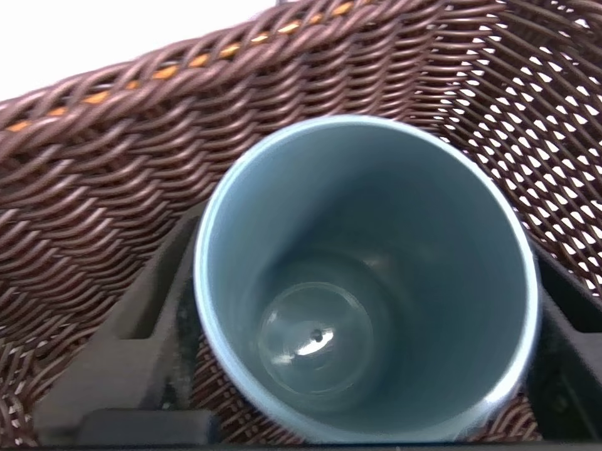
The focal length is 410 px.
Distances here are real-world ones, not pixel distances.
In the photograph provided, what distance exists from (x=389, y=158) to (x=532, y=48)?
11.3 centimetres

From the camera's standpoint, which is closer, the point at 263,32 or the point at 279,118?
the point at 263,32

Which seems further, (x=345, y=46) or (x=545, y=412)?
(x=345, y=46)

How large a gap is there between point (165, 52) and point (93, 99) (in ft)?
0.075

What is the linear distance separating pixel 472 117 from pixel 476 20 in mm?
54

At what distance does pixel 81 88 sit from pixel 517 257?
116mm

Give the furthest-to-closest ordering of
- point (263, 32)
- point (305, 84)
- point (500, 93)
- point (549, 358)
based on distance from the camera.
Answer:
point (500, 93) → point (305, 84) → point (263, 32) → point (549, 358)

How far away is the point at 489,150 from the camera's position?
0.207 metres

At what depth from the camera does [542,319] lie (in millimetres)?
90

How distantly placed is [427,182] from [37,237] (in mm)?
123

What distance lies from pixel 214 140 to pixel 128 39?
0.171m

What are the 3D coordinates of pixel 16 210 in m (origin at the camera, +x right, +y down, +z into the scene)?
(-0.082, -0.004, 0.119)

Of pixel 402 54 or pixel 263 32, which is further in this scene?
pixel 402 54

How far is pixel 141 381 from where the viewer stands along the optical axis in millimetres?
73

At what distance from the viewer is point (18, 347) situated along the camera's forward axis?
170mm

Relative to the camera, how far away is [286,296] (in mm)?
174

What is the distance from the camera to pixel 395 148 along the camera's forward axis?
0.350 ft

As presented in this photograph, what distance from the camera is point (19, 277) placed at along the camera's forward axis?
0.141 m

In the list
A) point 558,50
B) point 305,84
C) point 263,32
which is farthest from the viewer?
point 558,50

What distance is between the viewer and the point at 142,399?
70mm

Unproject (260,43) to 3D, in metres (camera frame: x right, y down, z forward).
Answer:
(-0.012, -0.053, 0.119)

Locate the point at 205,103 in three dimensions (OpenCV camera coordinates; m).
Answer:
(-0.029, -0.037, 0.124)

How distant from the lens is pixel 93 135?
0.376 feet
